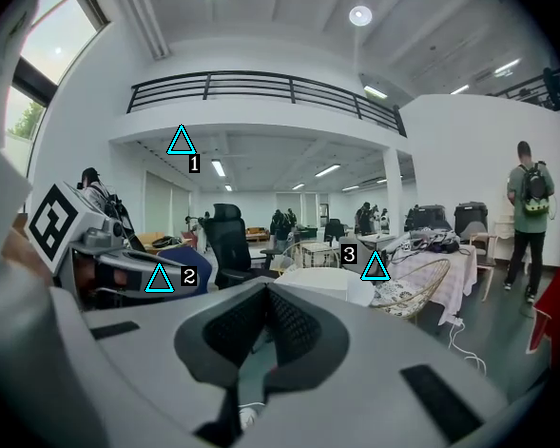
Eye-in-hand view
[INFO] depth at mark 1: 7.2 feet
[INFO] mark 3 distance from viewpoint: 4.1 feet
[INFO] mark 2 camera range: 0.3 feet
